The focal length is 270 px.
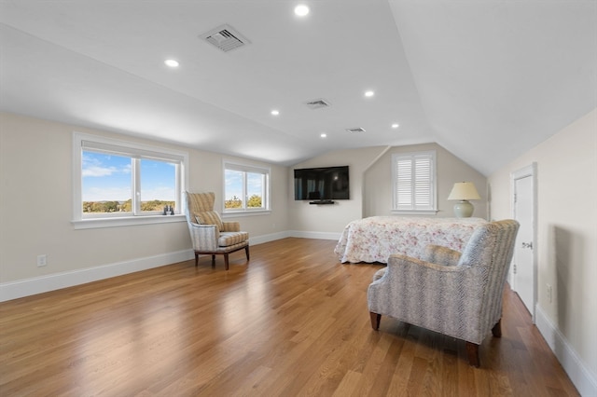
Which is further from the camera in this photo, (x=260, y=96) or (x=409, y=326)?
(x=260, y=96)

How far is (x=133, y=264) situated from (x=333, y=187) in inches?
193

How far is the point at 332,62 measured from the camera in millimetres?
2711

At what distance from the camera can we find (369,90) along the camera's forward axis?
3441 millimetres

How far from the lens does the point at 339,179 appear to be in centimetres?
732

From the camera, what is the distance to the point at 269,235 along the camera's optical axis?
7363mm

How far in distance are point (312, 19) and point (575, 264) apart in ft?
7.83

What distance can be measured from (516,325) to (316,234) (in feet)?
18.2

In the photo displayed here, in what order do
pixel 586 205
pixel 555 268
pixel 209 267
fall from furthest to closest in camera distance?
1. pixel 209 267
2. pixel 555 268
3. pixel 586 205

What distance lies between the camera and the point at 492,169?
468 cm

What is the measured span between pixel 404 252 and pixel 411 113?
7.29 feet

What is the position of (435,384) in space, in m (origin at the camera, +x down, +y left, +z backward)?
(1.10, -0.81, -1.62)

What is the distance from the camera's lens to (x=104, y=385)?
163 cm

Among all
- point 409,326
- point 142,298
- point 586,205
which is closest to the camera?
point 586,205

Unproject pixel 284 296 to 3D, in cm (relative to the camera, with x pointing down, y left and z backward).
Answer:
(113, 16, -312)

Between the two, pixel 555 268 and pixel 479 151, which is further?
pixel 479 151

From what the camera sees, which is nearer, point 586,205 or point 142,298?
point 586,205

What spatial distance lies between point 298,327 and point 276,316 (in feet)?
1.00

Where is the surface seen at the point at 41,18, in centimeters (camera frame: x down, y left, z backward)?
(-129, 184, -195)

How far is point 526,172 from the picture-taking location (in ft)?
8.43

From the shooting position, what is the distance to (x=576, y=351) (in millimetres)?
1602

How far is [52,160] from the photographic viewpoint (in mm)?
3445

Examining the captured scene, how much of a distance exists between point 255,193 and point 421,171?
13.9ft
